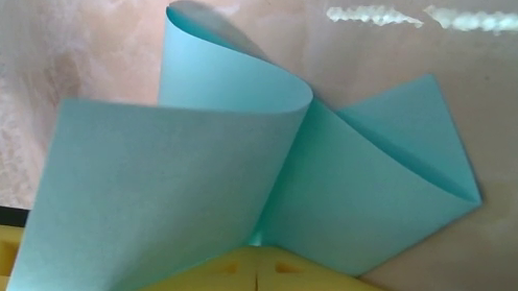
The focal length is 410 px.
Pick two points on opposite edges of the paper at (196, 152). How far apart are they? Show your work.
Real size ≈ 5.7 cm
Endpoints: (42, 180), (446, 107)
Size in pixels = √((446 - 42)² + (180 - 107)²) = 411 px
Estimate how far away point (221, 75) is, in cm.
8.2
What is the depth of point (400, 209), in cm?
6.4
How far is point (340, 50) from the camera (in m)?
0.068
